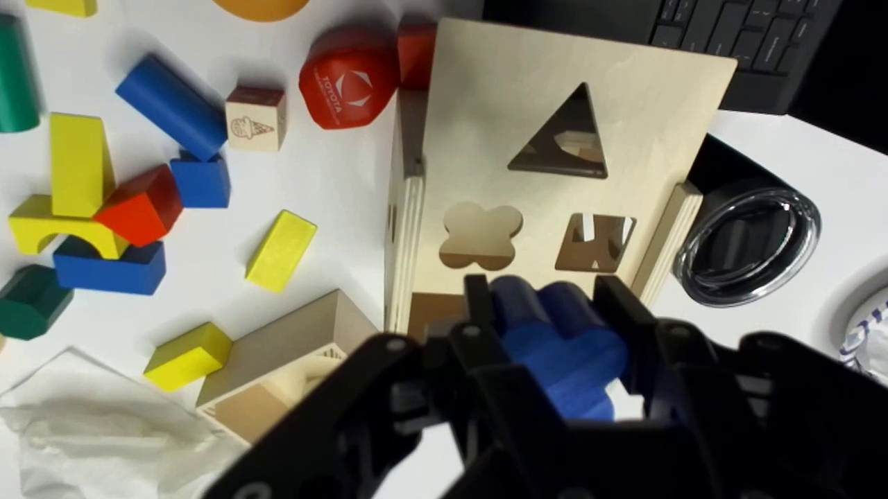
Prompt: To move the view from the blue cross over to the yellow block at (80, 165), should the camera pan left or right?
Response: left

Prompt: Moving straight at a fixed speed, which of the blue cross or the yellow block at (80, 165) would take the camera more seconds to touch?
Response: the yellow block

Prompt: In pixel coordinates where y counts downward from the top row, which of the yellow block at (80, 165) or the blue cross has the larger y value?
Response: the blue cross

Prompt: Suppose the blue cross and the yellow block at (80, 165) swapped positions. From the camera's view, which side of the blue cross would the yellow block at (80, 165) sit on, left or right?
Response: right

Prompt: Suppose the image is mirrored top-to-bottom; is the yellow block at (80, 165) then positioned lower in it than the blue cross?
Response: yes

